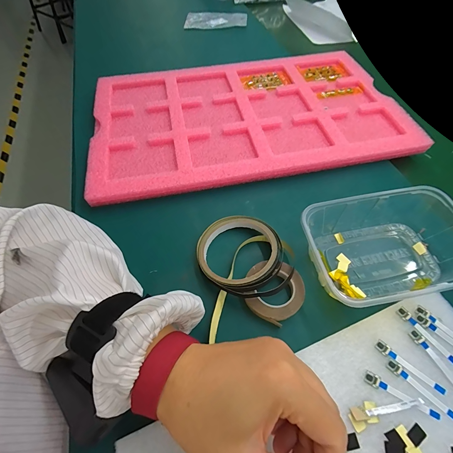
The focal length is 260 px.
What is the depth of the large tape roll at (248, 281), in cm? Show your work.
Endpoints: (196, 254), (282, 254)
True span ≈ 9.8 cm
Apparent span = 282 - 196 = 86 px
Distance = focal length * true span / apparent span = 260 * 9.8 / 86 = 29.6 cm
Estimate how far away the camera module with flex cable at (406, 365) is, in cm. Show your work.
Endpoints: (376, 342), (444, 394)
True span ≈ 7.7 cm
Apparent span = sqrt((444 - 376)^2 + (394 - 342)^2) = 86 px
Distance = focal length * true span / apparent span = 260 * 7.7 / 86 = 23.3 cm
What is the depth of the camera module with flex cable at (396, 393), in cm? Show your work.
Endpoints: (364, 374), (441, 418)
True span ≈ 7.5 cm
Apparent span = sqrt((441 - 364)^2 + (418 - 374)^2) = 89 px
Distance = focal length * true span / apparent span = 260 * 7.5 / 89 = 21.9 cm
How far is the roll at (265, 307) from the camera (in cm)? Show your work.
Endpoints: (280, 267), (280, 326)
True span ≈ 6.3 cm
Apparent span = 326 - 267 = 59 px
Distance = focal length * true span / apparent span = 260 * 6.3 / 59 = 27.8 cm
